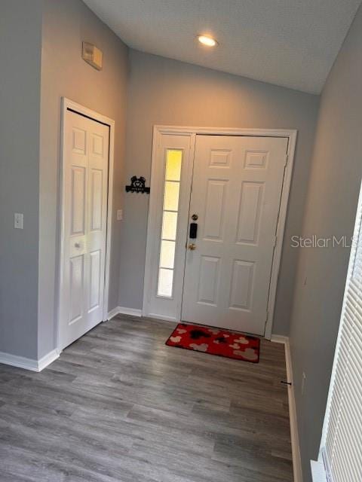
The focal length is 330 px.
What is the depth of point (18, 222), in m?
2.426
